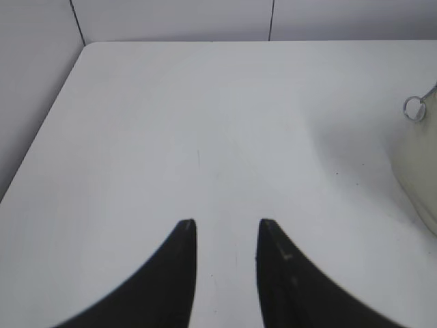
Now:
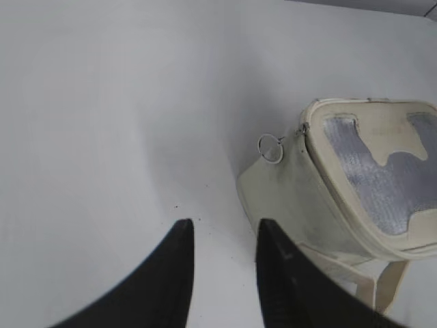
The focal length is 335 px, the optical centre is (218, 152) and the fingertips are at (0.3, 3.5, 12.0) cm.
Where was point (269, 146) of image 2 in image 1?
[413, 108]
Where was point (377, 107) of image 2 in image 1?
out of view
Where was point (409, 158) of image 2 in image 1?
out of view
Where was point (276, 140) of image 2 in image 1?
[419, 101]
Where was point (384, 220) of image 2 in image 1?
out of view
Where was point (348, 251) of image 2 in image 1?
out of view
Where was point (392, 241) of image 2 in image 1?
out of view
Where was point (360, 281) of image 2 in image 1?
out of view
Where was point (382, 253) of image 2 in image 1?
out of view
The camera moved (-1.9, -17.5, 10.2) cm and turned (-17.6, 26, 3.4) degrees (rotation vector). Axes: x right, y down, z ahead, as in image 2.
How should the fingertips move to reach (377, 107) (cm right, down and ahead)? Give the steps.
Same point in image 1: out of view, so can't triangulate
Estimated depth ≈ 32.6 cm
Right of the camera = (x − centre x) × depth / focal length = (377 − 218) × 32.6 / 335 = 15.5 cm
Down from the camera = (y − centre y) × depth / focal length = (107 − 152) × 32.6 / 335 = -4.4 cm
Offset = (right, down, depth) − fingertips = (15.5, -4.4, 32.6) − (0.3, 3.5, 12.0) = (15.2, -7.9, 20.6) cm
Is that point where the fingertips would close? no
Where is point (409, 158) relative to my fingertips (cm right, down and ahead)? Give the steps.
Same point in image 1: out of view, so can't triangulate
Estimated depth ≈ 31.5 cm
Right of the camera ≈ 17.7 cm
Down from the camera ≈ 0.6 cm
Offset = (right, down, depth) − fingertips = (17.7, 0.6, 31.5) − (0.3, 3.5, 12.0) = (17.4, -2.9, 19.5) cm
Is that point where the fingertips would close? no
